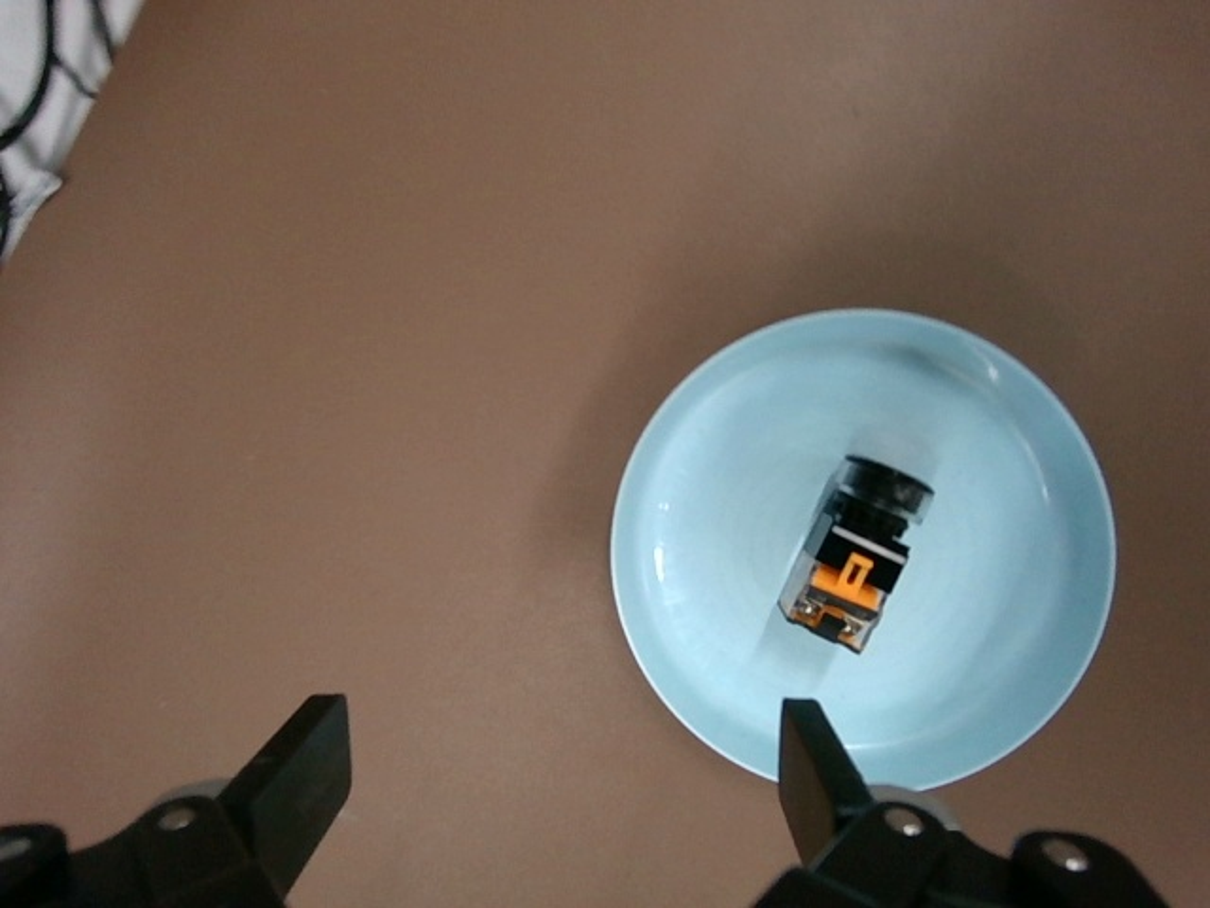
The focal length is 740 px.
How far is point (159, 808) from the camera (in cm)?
10.5
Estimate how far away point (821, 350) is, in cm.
28.2
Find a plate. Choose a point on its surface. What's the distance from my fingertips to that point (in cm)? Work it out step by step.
Where the fingertips would meet: at (565, 739), depth ≈ 16.4 cm
Plate: at (719, 511), depth ≈ 29.1 cm
Forward = object depth − fingertip depth = 29.1 − 16.4 = 12.7 cm
Right of the fingertips ≈ 5.3 cm
Down from the fingertips ≈ -4.3 cm
Distance = √(forward² + right² + down²) = √(12.7² + 5.3² + (-4.3)²) = 14.4 cm
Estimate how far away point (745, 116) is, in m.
0.293
